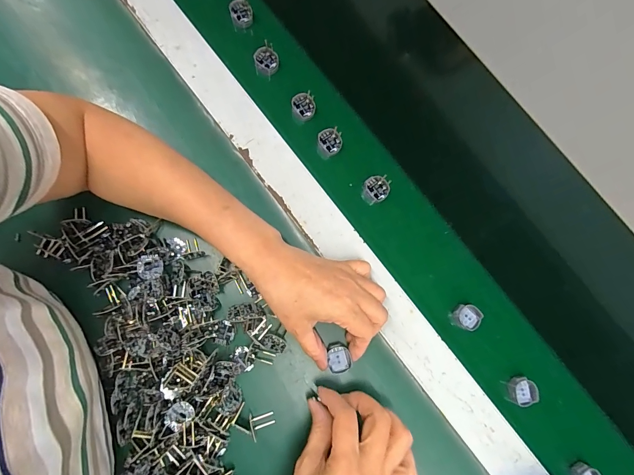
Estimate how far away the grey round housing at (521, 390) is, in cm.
36.7
